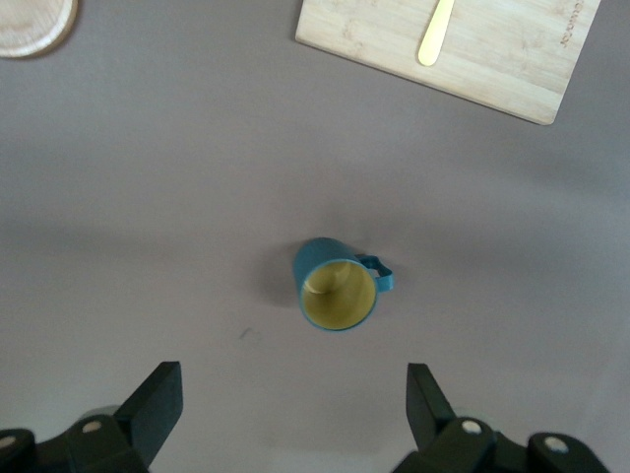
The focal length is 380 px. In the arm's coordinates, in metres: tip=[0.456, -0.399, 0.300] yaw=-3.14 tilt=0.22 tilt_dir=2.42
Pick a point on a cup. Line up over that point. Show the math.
Cup: pixel (337, 293)
Spot straight below the gripper: (266, 233)
Gap right in the picture: about 0.085 m
Gap up in the picture: about -0.077 m
Picture right, in the arm's axes = (cos(yaw), sin(yaw)) = (cos(-3.14), sin(-3.14)) = (-1.000, -0.002)
Picture up, in the arm's axes = (-sin(yaw), cos(yaw)) = (0.002, -1.000)
Move = gap right * picture right + gap up * picture up = 0.085 * (-1.000, -0.002) + (-0.077) * (0.002, -1.000) = (-0.085, 0.077) m
Target = tip + move = (0.456, -0.399) + (-0.085, 0.077) = (0.371, -0.322) m
Distance to move = sqrt((-0.085)^2 + 0.077^2) = 0.115 m
Lined up before moving (within 0.02 m)? 0.115 >= 0.02, so no
